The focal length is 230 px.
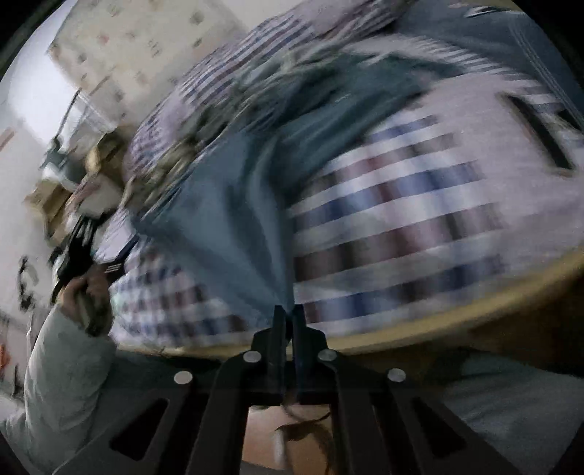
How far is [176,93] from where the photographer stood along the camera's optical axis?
77.9 centimetres

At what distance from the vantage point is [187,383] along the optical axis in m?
0.061

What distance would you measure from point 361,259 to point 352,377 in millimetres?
126

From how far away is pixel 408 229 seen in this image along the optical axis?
0.536 feet

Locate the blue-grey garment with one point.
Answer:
(234, 205)

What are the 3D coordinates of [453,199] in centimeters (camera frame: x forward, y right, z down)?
(15.1, 14.2, -4.6)

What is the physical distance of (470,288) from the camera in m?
0.139

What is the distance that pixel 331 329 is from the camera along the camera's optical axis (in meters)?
0.195

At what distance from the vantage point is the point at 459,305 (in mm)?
145

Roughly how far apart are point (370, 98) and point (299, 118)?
134 mm

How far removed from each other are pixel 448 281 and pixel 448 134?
16.6 centimetres

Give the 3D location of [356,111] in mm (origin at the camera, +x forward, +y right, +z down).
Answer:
(244, 91, -187)

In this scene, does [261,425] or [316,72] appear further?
[261,425]

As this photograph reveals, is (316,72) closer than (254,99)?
Yes

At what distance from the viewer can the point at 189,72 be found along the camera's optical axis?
30.57 inches

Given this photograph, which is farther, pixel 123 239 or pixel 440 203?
pixel 123 239

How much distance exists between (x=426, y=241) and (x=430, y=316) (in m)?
0.064

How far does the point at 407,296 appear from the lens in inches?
6.47
